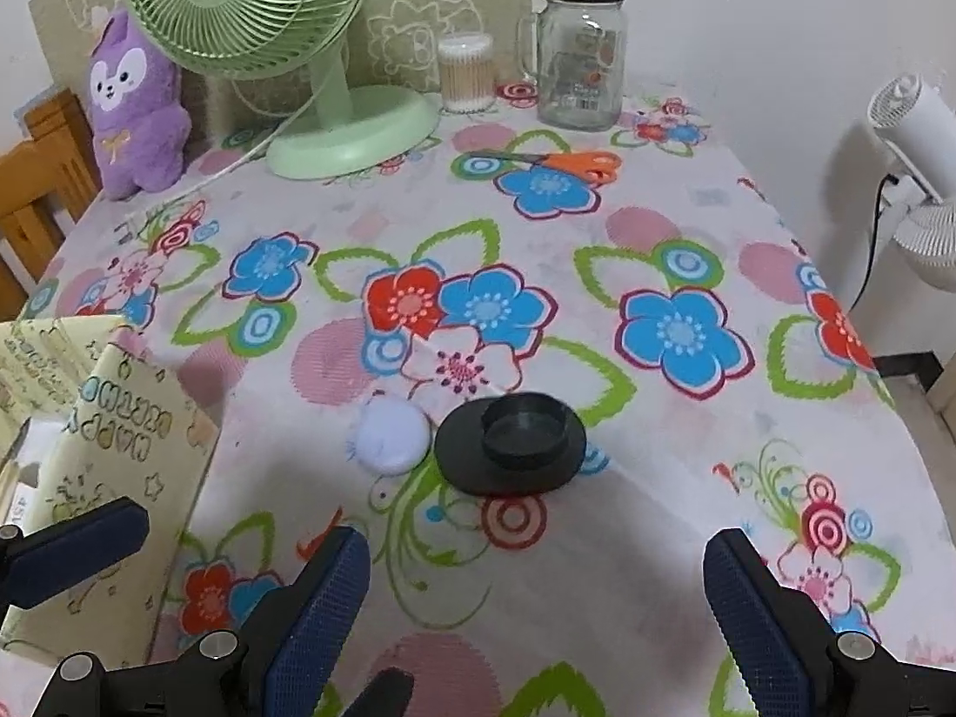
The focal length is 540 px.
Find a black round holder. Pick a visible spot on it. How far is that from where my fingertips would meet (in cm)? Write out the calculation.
Where the fingertips would meet: at (539, 543), depth ~ 12.9 cm
Black round holder: at (518, 442), depth ~ 24.2 cm
Forward = object depth - fingertip depth = 24.2 - 12.9 = 11.3 cm
Right of the fingertips ~ -0.9 cm
Down from the fingertips ~ -1.6 cm
Straight-line distance = sqrt(forward**2 + right**2 + down**2) = sqrt(11.3**2 + (-0.9)**2 + (-1.6)**2) = 11.4 cm
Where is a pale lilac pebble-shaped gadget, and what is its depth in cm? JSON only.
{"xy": [391, 433], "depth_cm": 25.2}
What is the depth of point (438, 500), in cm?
24.2
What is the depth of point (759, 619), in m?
0.083
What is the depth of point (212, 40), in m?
0.272
